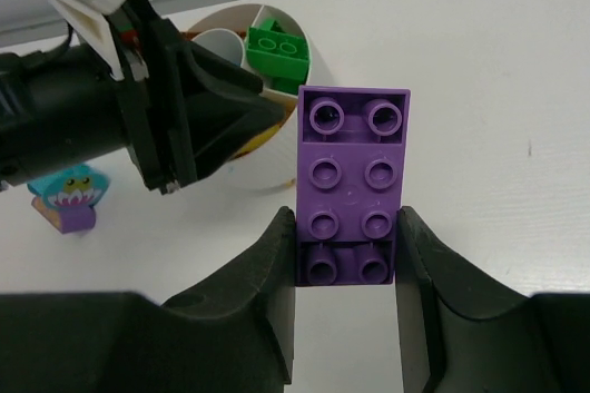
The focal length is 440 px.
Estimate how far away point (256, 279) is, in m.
0.087
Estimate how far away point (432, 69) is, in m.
0.407
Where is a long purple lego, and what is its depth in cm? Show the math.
Pixel: (352, 128)
Opposite edges: (350, 284), (354, 88)
Size in pixels = √((354 - 350)² + (284 - 88)²) = 196 px
Physical size ≈ 6.3 cm
Depth = focal length × physical size / size in pixels = 440 × 6.3 / 196 = 14.1 cm
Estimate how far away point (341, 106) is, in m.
0.131
